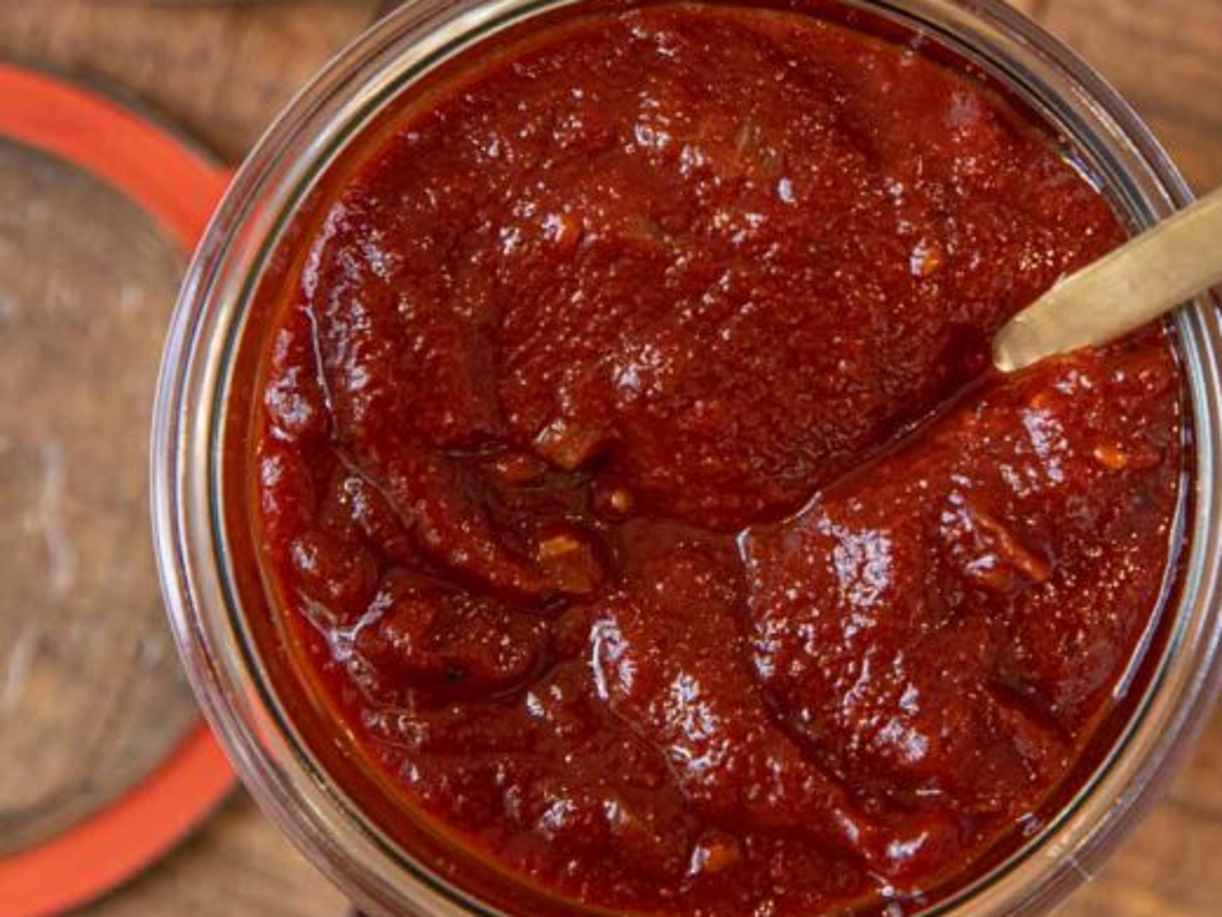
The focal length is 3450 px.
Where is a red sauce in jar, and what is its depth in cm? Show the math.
Location: (700, 474)
Opposite edges: (496, 52), (904, 911)
Apparent size = sqrt((904 - 496)**2 + (911 - 52)**2) = 951 px
True size ~ 9.2 cm
Distance = focal length * true size / apparent size = 3450 * 9.2 / 951 = 33.4 cm
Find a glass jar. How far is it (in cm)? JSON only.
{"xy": [256, 688], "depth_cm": 34.4}
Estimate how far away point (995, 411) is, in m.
0.334
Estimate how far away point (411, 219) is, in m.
0.334
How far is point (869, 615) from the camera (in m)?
0.329
